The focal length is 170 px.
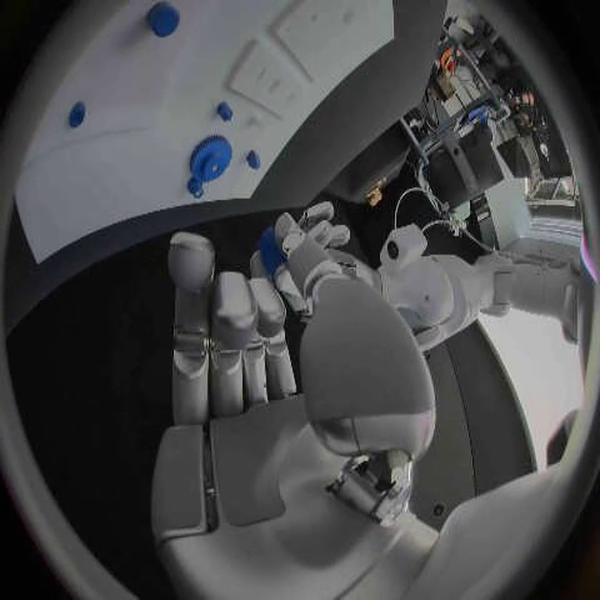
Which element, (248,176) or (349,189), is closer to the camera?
(248,176)

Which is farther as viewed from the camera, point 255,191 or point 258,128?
point 255,191

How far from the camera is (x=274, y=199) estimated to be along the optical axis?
451 mm

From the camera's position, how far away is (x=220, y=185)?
0.244 meters

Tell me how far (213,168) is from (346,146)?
16.40 inches

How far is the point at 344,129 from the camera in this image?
31.8 cm

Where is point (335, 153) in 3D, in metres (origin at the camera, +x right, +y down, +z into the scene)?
(0.117, -0.341, 0.411)

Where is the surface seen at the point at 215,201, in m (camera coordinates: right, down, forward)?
(-0.151, -0.149, 0.279)

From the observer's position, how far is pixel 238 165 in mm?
233

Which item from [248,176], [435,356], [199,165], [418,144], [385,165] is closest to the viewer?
[199,165]

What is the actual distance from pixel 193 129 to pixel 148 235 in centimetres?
16.3

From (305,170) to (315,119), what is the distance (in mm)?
171

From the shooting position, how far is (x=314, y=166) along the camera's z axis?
0.423 meters

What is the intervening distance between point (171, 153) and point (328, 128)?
306 mm

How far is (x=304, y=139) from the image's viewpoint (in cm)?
28.4

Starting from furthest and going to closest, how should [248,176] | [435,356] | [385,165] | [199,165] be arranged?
[435,356], [385,165], [248,176], [199,165]

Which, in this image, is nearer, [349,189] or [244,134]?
[244,134]

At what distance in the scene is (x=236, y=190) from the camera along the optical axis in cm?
29.1

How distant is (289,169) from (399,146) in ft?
3.313

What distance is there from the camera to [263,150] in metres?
0.238

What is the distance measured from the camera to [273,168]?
1.026ft

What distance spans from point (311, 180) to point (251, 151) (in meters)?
0.325

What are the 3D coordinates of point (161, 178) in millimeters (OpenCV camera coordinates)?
(-163, -119, 147)
